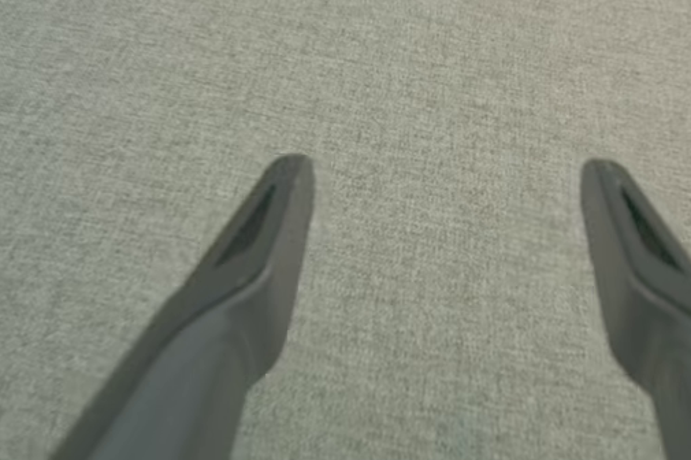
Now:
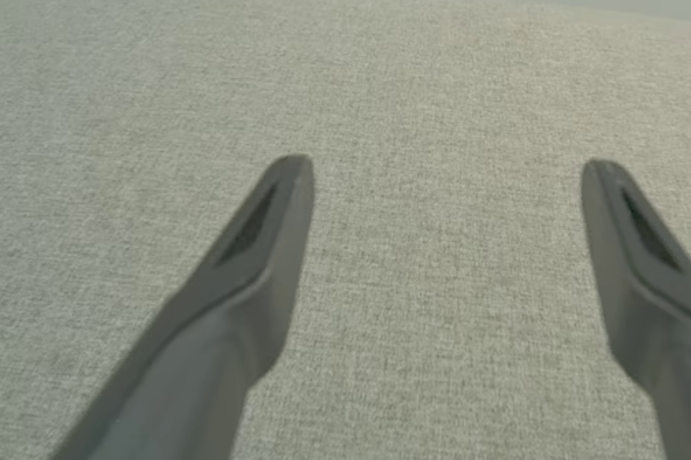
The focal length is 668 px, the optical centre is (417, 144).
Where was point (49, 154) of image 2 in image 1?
out of view
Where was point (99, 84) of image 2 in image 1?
out of view
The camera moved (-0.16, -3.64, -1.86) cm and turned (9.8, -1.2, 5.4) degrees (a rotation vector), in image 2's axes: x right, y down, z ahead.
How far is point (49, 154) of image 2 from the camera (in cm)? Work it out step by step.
Match in image 1: out of view, so can't triangulate
Estimated depth ≈ 27.1 cm
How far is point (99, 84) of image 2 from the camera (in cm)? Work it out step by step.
Match in image 1: out of view, so can't triangulate
Estimated depth ≈ 31.7 cm
